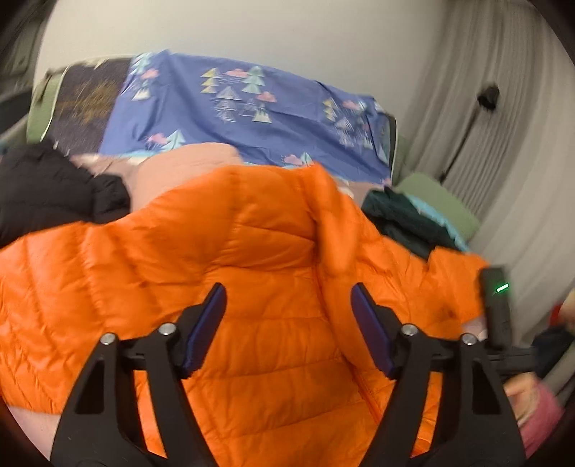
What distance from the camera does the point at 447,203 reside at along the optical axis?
3.071ft

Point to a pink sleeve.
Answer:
[544,415]

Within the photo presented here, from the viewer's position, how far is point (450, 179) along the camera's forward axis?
3.461 feet

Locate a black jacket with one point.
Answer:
[54,187]

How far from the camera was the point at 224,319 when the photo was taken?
17.1 cm

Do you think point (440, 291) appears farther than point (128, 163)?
No

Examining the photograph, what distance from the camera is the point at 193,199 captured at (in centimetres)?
17.4

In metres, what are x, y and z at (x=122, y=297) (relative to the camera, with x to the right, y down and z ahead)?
(-0.123, 0.051, 0.126)

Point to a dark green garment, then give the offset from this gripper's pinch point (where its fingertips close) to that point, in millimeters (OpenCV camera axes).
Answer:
(406, 219), offset (311, -58, 387)

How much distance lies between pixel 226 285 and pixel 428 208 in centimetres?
104.4

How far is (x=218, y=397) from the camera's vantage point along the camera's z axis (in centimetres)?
12.9

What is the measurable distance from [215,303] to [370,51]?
1547mm

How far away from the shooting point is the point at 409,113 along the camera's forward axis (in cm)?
131.7

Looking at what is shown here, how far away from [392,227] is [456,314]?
327 mm

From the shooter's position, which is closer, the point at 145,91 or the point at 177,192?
the point at 177,192

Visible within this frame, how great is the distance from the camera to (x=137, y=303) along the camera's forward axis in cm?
13.2

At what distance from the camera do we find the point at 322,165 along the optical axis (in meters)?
1.003

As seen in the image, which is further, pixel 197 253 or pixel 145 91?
pixel 145 91

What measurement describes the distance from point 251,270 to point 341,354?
0.137m

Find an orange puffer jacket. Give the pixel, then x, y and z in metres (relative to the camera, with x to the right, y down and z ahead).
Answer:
(252, 252), at (-0.033, 0.022, 0.205)

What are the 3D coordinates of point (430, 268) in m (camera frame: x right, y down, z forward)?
(0.272, 0.076, 0.353)
